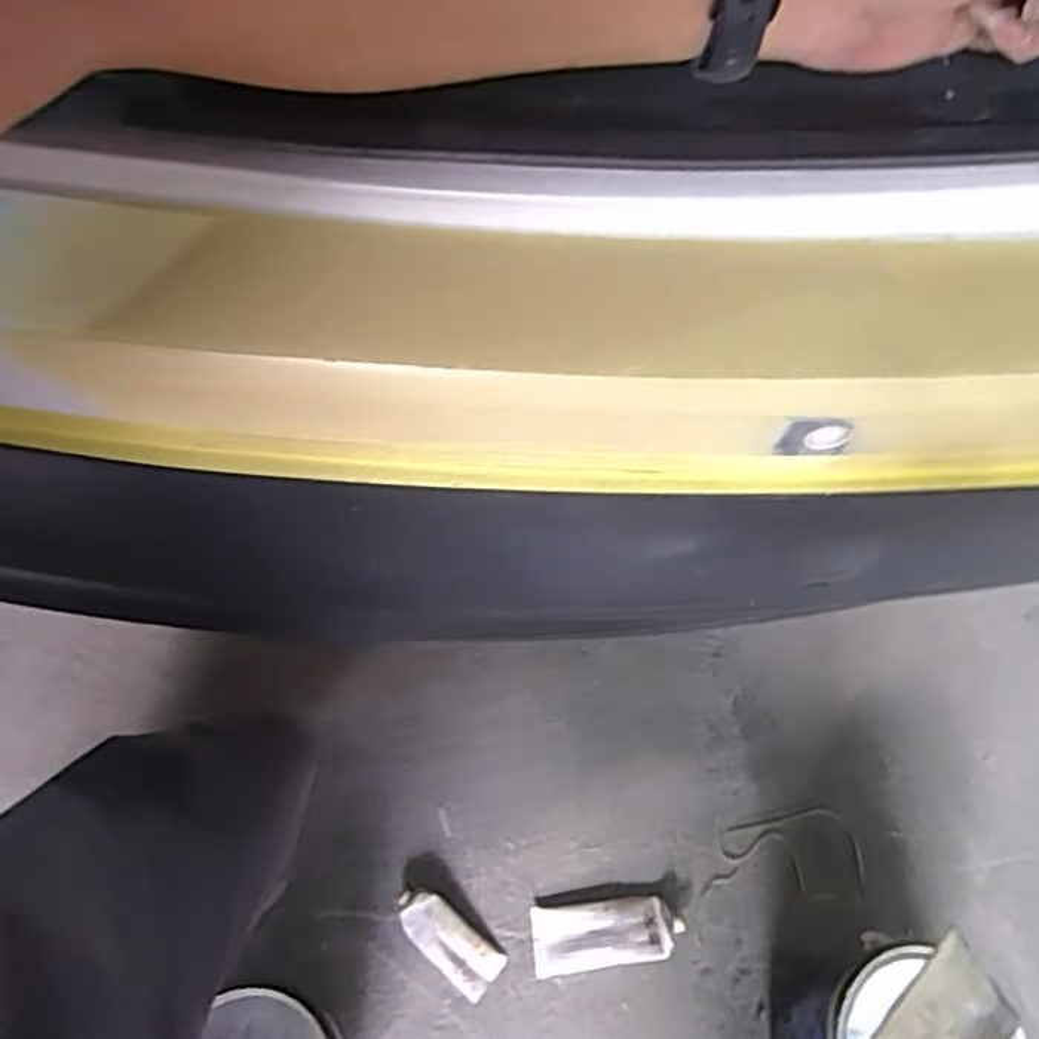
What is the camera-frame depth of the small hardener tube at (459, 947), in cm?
81.5
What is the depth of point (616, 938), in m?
0.81
